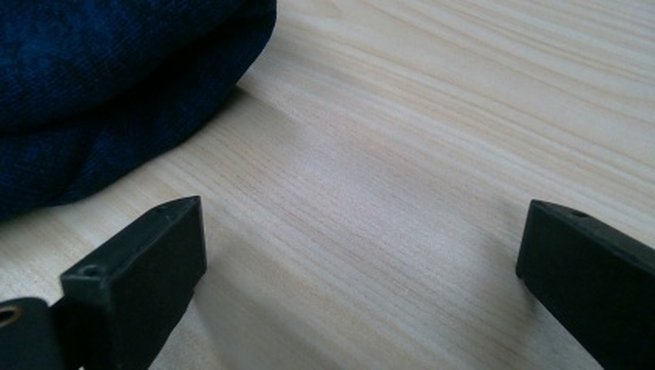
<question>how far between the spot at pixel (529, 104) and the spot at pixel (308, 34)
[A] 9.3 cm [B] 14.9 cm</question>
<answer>A</answer>
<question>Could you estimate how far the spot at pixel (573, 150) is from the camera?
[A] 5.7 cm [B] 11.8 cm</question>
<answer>B</answer>
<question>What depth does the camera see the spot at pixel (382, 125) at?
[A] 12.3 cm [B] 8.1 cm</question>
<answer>A</answer>
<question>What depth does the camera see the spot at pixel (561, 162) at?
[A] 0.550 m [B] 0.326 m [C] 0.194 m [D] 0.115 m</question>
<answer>D</answer>
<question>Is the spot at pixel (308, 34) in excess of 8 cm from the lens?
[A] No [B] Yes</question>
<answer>B</answer>
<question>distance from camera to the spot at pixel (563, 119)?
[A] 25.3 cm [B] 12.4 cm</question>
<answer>B</answer>
